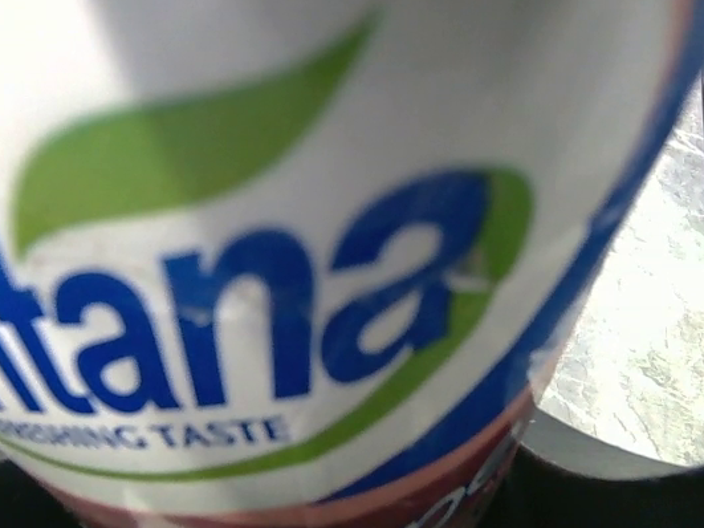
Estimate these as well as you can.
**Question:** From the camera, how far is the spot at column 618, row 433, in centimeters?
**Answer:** 22.2 cm.

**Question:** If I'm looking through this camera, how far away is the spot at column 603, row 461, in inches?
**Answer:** 1.3 in.

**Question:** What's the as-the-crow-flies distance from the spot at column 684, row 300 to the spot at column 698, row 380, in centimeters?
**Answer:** 5.0 cm.

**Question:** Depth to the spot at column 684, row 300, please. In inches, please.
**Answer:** 10.7 in.

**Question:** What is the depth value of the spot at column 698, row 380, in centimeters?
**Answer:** 23.9 cm.

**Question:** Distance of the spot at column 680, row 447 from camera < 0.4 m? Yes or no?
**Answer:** Yes.

